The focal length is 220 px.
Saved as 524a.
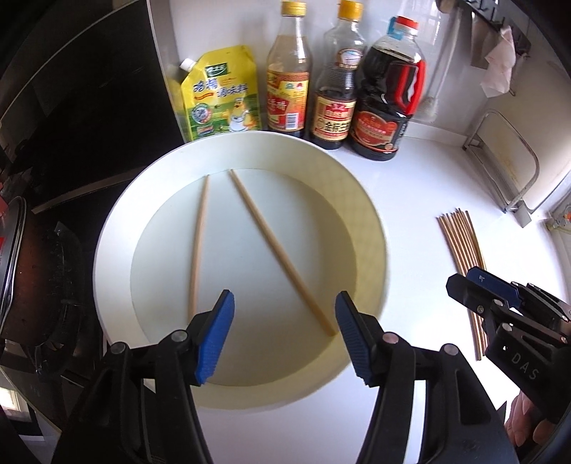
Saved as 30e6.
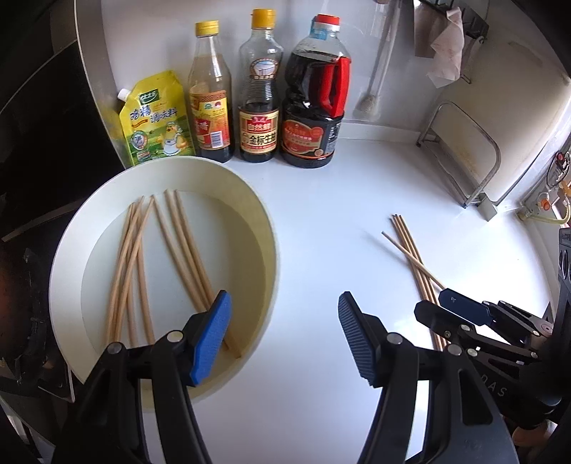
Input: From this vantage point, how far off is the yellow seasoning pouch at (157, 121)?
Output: 28.3 cm
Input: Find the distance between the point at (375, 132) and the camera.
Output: 42.6 cm
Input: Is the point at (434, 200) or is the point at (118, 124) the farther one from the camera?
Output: the point at (434, 200)
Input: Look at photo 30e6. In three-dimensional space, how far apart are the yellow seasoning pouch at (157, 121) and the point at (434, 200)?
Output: 53.8 cm
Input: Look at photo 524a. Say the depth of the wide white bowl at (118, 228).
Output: 19.3 cm
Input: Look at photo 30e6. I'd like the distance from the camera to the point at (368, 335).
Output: 7.9 cm
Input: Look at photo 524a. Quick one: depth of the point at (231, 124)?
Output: 31.6 cm
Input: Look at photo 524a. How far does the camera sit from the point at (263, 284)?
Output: 21.3 cm
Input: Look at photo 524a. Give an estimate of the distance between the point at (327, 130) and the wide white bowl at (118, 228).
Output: 32.2 cm
